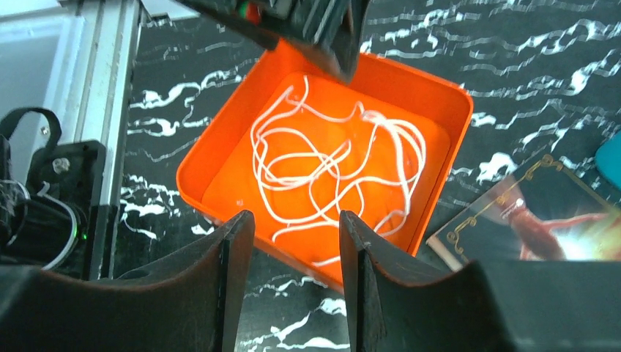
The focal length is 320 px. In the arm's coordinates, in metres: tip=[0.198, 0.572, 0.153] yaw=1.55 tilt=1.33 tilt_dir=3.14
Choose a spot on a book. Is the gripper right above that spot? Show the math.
Book: at (540, 219)
Where the gripper would land: (305, 252)
Gap right in the picture ≈ 0.190 m
Gap up in the picture ≈ 0.033 m
Picture right, in the arm's axes = (cos(yaw), sin(yaw)) = (cos(1.55), sin(1.55)) = (0.021, 1.000)
Picture up, in the arm's axes = (-sin(yaw), cos(yaw)) = (-1.000, 0.021)
Move = gap right · picture right + gap up · picture up = 0.190 · (0.021, 1.000) + 0.033 · (-1.000, 0.021) = (-0.029, 0.191) m
Goal = tip + move = (0.198, 0.572) + (-0.029, 0.191) = (0.169, 0.763) m
Distance to move = √((-0.029)² + 0.191²) = 0.193 m
Lined up (within 0.02 m)? 0.193 ≥ 0.02, so no
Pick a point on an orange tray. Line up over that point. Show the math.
Orange tray: at (398, 91)
Where the gripper would land: (305, 252)
Gap right in the picture ≈ 0.086 m
Gap up in the picture ≈ 0.155 m
Picture right, in the arm's axes = (cos(yaw), sin(yaw)) = (cos(1.55), sin(1.55)) = (0.021, 1.000)
Picture up, in the arm's axes = (-sin(yaw), cos(yaw)) = (-1.000, 0.021)
Move = gap right · picture right + gap up · picture up = 0.086 · (0.021, 1.000) + 0.155 · (-1.000, 0.021) = (-0.153, 0.089) m
Goal = tip + move = (0.198, 0.572) + (-0.153, 0.089) = (0.045, 0.661) m
Distance to move = √((-0.153)² + 0.089²) = 0.177 m
Lined up before moving (within 0.02 m)? 0.177 ≥ 0.02, so no
